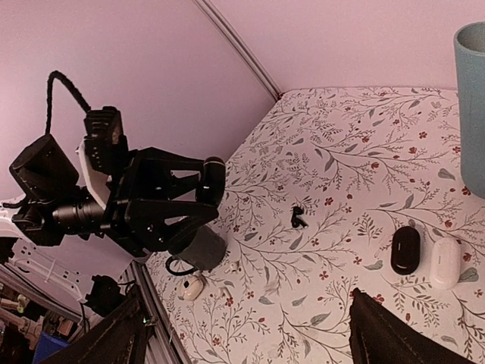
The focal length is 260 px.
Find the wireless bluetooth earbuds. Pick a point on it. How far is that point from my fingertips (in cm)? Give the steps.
Where the fingertips would meet: at (246, 312), depth ≈ 9.3 cm
Wireless bluetooth earbuds: at (298, 217), depth ≈ 45.3 cm
Forward = object depth - fingertip depth = 45.3 - 9.3 = 36.0 cm
Right of the fingertips ≈ 9.7 cm
Down from the fingertips ≈ 1.3 cm
Straight-line distance = sqrt(forward^2 + right^2 + down^2) = sqrt(36.0^2 + 9.7^2 + 1.3^2) = 37.3 cm
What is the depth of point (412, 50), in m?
0.39
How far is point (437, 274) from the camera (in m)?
0.23
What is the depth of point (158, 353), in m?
0.43
